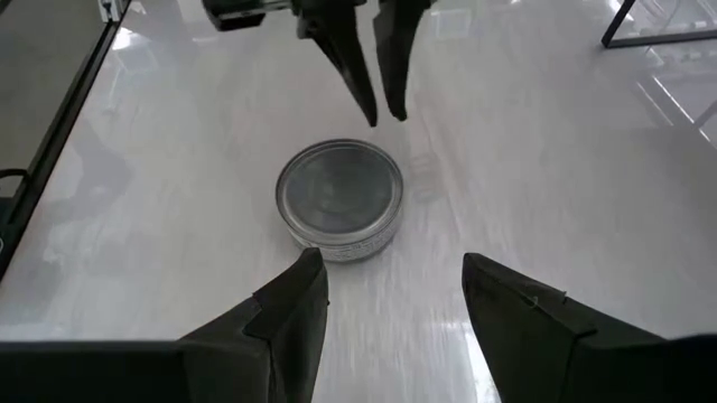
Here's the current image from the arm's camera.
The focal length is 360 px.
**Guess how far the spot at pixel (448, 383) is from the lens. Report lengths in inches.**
about 8.3 inches

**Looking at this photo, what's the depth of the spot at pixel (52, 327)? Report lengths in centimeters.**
about 23.6 centimeters

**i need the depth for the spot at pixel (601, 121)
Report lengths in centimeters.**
about 32.0 centimeters

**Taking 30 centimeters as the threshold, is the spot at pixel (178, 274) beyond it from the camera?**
no

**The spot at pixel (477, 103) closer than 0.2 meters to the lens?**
no

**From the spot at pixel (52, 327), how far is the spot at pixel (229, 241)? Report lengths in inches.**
about 4.8 inches

